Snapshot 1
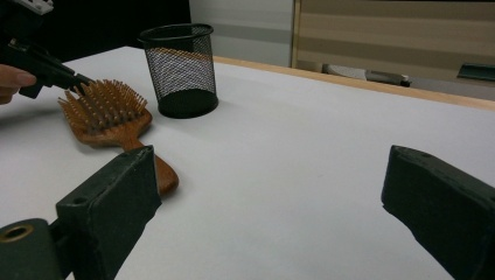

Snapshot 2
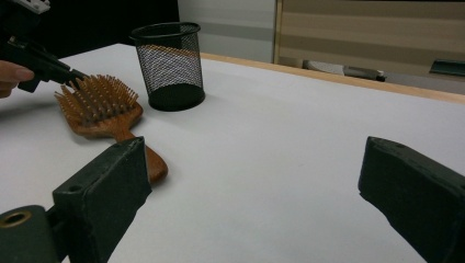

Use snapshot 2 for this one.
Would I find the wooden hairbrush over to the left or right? left
